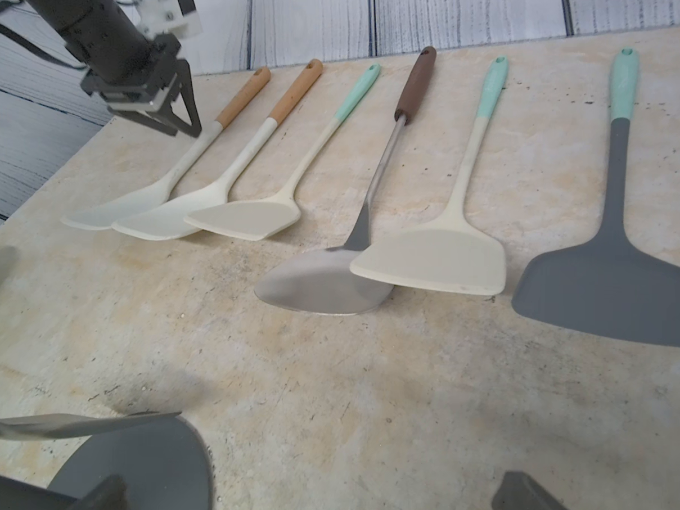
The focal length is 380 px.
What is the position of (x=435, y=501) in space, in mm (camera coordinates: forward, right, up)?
(195, 49, -118)

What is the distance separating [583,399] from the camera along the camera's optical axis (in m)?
0.206

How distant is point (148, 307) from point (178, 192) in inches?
6.17

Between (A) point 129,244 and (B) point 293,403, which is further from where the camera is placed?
(A) point 129,244

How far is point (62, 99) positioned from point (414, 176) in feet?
2.092

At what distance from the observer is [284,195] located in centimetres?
36.9

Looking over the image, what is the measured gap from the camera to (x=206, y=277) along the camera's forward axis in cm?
34.1

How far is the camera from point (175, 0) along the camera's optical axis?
0.359 meters

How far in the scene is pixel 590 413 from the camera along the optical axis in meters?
0.202

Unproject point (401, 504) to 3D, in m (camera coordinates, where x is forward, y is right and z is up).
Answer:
(0.198, 0.032, -0.122)

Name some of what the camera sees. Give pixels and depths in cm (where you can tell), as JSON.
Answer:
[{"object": "metal spatula", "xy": [65, 425]}, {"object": "wooden handle", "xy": [194, 157], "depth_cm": 46.9}]

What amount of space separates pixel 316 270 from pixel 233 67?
0.488 meters

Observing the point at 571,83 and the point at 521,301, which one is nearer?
the point at 521,301

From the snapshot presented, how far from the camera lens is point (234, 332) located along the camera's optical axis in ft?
0.965

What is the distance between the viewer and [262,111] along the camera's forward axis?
1.637ft

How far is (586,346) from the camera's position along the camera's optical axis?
0.728 feet

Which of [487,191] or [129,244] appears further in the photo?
[129,244]

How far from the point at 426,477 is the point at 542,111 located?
301mm
